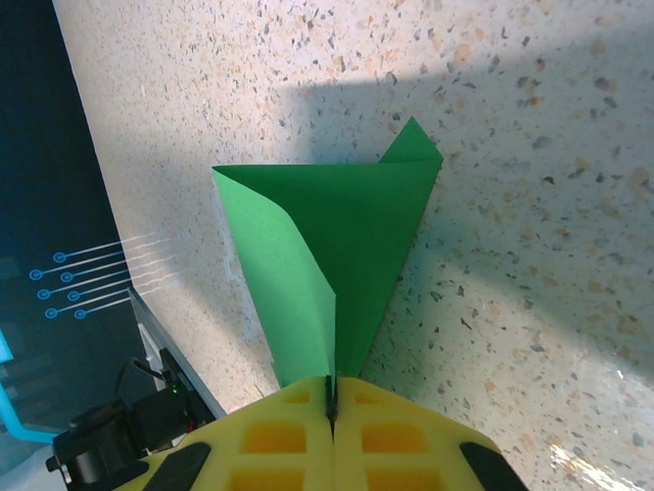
From this vantage point, how far off is the surface at <392, 415>?
Answer: 7.2 centimetres.
Which is nearer in depth, the surface at <48, 261> or the surface at <497, 404>?
Answer: The surface at <497, 404>.
what is distance between the surface at <1, 129> and the surface at <418, 367>
Answer: 70.2 centimetres.
Report the depth value at the surface at <418, 367>.
Answer: 13.9 centimetres.
Relative to the camera, is the surface at <1, 129> nearer than the surface at <171, 97>? Return a boolean.
Answer: False
What's the length of the vector from the surface at <414, 96> to the surface at <171, 97>?
Answer: 20.7 centimetres.
Less than 19 centimetres from the camera: is that where the surface at <414, 96> is? Return a boolean.
Answer: True
